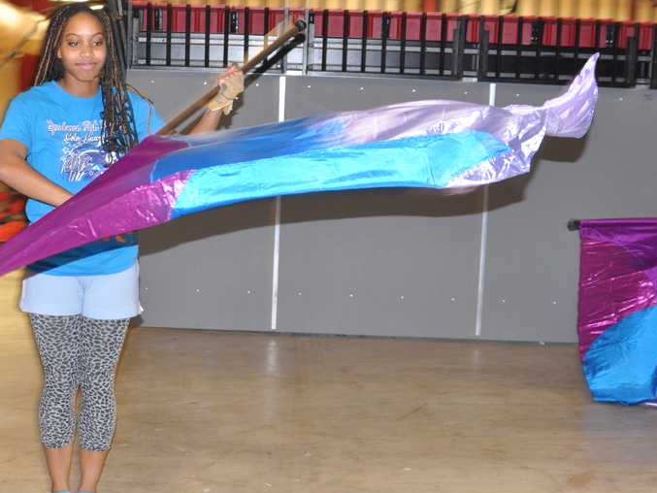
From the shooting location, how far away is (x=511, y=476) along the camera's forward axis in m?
3.52

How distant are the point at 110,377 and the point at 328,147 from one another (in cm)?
95

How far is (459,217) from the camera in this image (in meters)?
5.63

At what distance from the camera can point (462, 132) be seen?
2621 mm

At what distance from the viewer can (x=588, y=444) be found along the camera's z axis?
3.90 metres

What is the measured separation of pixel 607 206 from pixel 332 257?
1.57 metres

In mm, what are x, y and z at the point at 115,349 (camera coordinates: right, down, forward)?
(-612, 297, 2863)

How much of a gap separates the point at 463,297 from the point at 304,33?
172 centimetres

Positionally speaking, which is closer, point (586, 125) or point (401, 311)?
point (586, 125)

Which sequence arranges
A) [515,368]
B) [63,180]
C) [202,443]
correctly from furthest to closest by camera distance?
[515,368]
[202,443]
[63,180]

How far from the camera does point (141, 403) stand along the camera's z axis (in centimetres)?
420

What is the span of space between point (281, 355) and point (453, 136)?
8.99 ft

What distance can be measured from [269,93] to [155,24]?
2.47 feet

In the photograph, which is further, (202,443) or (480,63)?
(480,63)

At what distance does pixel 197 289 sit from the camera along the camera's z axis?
18.4 feet

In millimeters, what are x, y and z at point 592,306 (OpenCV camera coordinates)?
(1195, 271, 4591)

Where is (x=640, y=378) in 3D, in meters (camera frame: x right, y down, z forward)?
(1.36, 0.58, 4.43)

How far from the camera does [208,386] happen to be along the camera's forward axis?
450cm

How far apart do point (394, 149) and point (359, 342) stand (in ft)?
10.2

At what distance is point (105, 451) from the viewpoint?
9.65 feet

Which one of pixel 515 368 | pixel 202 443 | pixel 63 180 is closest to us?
pixel 63 180

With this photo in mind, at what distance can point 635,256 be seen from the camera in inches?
179
